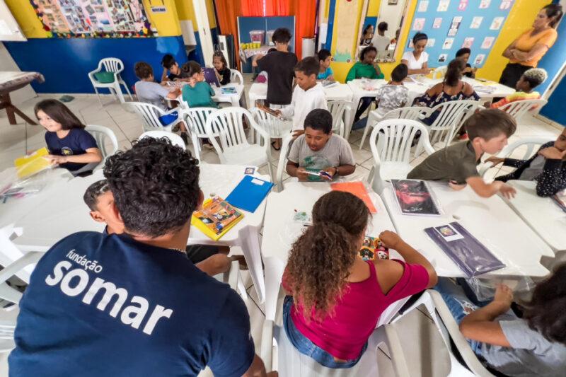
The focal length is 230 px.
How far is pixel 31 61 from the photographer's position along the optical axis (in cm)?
509

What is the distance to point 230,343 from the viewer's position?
0.68m

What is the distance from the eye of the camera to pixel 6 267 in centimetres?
120

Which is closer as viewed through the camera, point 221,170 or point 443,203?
point 443,203

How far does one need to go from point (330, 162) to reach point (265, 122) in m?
1.35

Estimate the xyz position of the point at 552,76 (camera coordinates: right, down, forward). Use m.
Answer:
(5.04, -2.11, 4.37)

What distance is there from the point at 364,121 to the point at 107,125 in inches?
182

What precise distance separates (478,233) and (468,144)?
56 centimetres

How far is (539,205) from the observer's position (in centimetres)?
147

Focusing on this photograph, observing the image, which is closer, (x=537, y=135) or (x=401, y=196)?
(x=401, y=196)

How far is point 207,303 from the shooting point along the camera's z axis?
0.65m

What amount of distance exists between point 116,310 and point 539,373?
1.46 metres

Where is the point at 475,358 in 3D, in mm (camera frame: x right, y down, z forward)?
(754, 666, 916)

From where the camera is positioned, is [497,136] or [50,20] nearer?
[497,136]

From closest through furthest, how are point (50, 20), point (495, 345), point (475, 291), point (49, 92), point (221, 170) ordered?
point (495, 345) → point (475, 291) → point (221, 170) → point (50, 20) → point (49, 92)

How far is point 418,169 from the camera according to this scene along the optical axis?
68.4 inches

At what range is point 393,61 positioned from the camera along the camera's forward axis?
5164mm

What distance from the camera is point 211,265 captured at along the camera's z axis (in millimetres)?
1250

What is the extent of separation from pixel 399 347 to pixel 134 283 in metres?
1.08

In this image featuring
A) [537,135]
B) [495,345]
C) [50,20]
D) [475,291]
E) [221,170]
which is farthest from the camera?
[50,20]

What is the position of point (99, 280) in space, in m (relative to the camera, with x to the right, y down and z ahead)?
(-0.51, 0.26, 0.65)

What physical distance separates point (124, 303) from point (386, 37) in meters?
6.02

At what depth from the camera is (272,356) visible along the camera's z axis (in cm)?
102
